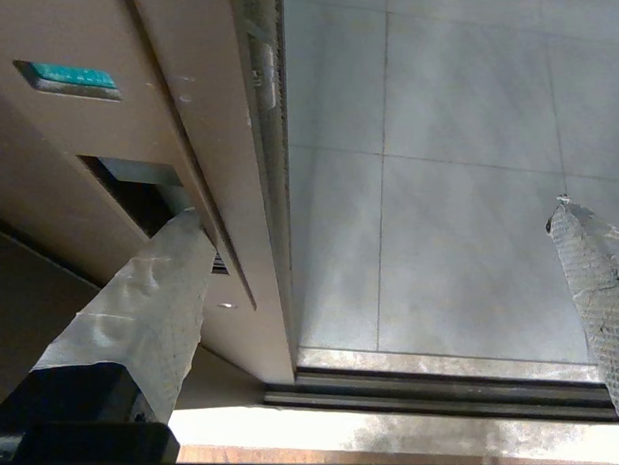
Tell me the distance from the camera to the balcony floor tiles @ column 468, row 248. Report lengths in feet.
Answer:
4.3
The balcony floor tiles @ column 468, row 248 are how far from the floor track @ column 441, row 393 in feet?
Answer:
1.4
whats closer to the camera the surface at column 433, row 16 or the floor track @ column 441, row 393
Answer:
floor track @ column 441, row 393
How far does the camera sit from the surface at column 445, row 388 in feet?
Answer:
3.8
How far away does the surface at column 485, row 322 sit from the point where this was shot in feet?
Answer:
4.0
